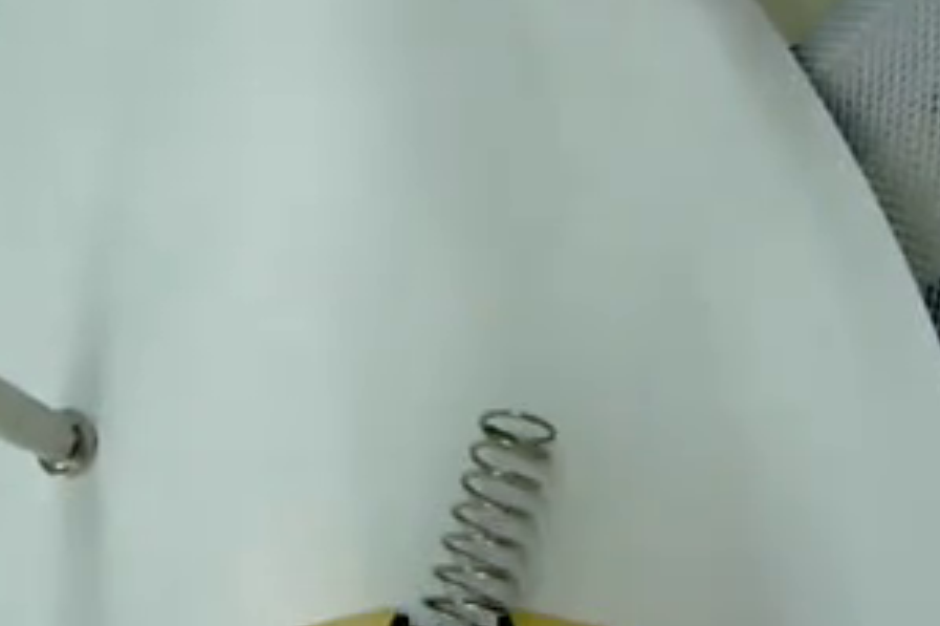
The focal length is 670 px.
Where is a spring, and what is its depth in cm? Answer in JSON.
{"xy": [482, 570], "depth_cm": 12.7}
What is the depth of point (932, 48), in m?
0.145
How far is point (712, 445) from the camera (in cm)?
13.6
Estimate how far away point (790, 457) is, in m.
0.134
